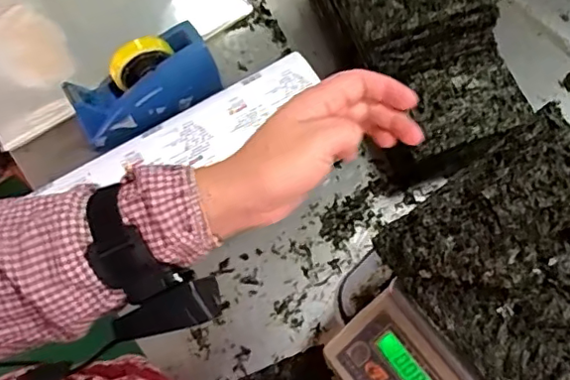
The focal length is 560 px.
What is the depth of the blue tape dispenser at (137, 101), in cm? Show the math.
Edges: (78, 121), (210, 53)
Physical size ≈ 21.2 cm
Size in the image = √((210 - 78)² + (121 - 53)²) = 148 px
Depth = focal length × physical size / size in the image = 560 × 21.2 / 148 = 80.2 cm
